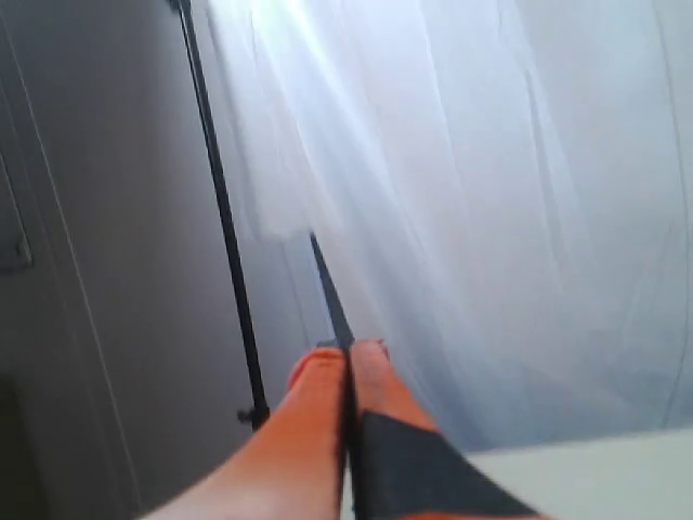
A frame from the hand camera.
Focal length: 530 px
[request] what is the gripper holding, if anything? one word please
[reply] nothing
[request] Now find how far the spot @ 225,217 is from pixel 672,141. I need it in cm. A rough figure will do.
[reply] 65 cm
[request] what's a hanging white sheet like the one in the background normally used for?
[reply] covering or screening off an area
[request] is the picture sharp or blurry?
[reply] it's pretty blurry, especially around the gripper up close.
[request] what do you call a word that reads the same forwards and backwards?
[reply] it's called a palindrome, like 'level'.
